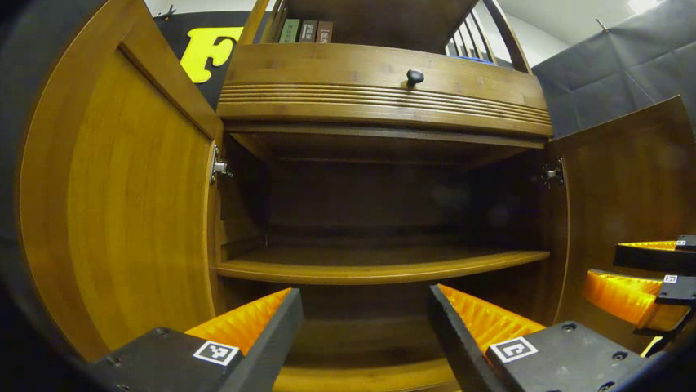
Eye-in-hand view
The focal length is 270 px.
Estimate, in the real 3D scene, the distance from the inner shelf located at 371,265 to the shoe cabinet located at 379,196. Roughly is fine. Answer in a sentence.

A straight line from the inner shelf located at 371,265 to the shoe cabinet located at 379,196 would be 315 mm long.

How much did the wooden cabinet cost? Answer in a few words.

Can't tell from the photo

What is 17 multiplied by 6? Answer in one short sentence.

17 multiplied by 6 is 102.

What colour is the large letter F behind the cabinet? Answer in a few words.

Bright yellow

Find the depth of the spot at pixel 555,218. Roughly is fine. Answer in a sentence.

In camera coordinates, the spot at pixel 555,218 has a depth of 357 mm.

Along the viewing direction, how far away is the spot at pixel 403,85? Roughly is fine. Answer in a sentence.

The distance between the lens and the spot at pixel 403,85 is 344 mm.

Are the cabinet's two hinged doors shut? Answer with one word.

No

